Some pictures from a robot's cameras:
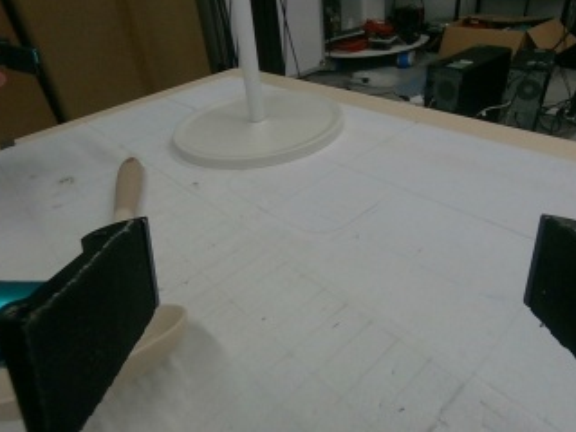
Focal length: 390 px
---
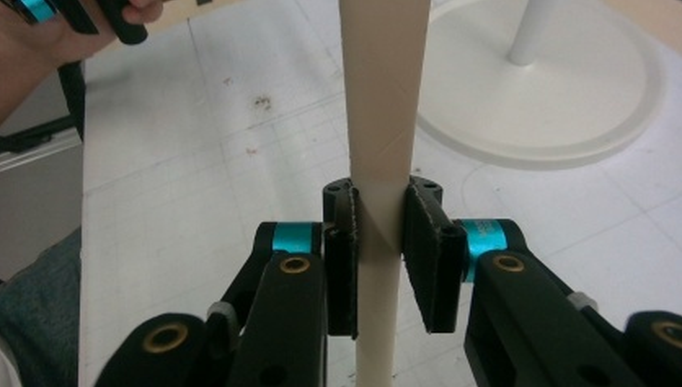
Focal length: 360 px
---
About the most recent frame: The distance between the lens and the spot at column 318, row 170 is 27.8 centimetres.
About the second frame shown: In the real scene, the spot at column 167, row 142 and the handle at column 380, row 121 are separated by 29.0 centimetres, point to point.
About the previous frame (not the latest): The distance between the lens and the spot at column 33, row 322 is 5.5 centimetres.
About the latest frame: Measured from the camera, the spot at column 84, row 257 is 26.5 centimetres away.
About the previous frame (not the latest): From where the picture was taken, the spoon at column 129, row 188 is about 37.4 centimetres away.
